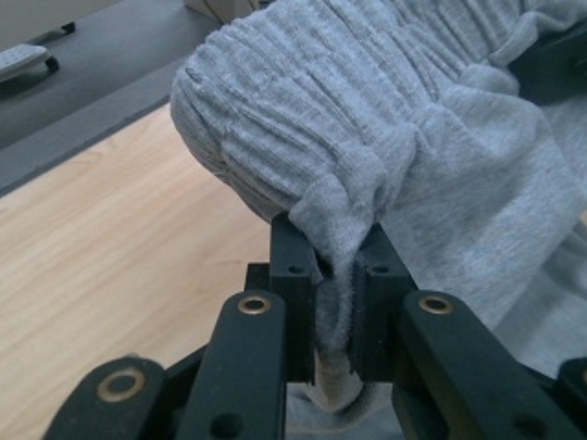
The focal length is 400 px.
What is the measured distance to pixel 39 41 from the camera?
5.864 feet

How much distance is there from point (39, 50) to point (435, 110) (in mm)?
1898

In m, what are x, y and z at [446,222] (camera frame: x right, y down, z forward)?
(0.041, 0.001, 0.108)

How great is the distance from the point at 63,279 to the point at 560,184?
0.886 feet

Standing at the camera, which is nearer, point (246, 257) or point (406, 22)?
point (406, 22)

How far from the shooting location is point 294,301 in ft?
0.258

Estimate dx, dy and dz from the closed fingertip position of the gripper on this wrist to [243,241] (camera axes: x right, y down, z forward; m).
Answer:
(-0.039, 0.006, 0.146)

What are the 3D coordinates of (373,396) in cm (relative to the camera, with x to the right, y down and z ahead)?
(2.0, 4.4, 9.9)

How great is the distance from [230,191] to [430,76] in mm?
201

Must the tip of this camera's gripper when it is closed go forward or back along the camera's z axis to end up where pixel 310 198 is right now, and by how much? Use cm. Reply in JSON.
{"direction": "back", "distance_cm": 2.2}

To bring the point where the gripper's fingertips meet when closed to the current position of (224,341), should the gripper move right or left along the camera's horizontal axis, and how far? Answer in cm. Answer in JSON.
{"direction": "left", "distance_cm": 1.7}

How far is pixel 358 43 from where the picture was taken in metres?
0.106

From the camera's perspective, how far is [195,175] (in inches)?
11.95

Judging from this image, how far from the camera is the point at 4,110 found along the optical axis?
146.9 centimetres

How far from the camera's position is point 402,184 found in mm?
99

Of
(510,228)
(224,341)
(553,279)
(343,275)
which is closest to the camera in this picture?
(224,341)

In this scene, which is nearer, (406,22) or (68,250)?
(406,22)

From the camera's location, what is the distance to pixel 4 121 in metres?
1.425

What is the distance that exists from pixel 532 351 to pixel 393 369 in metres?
0.157

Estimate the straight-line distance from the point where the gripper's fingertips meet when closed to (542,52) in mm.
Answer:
95

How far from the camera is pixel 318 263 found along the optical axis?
0.306 feet

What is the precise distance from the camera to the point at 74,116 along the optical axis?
1.405m

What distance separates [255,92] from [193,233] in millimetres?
186

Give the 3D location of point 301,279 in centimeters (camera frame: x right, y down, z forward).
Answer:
(0.1, 1.2, 7.8)

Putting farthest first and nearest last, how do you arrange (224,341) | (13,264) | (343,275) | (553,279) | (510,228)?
(13,264)
(553,279)
(510,228)
(343,275)
(224,341)

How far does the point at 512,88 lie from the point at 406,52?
43 mm
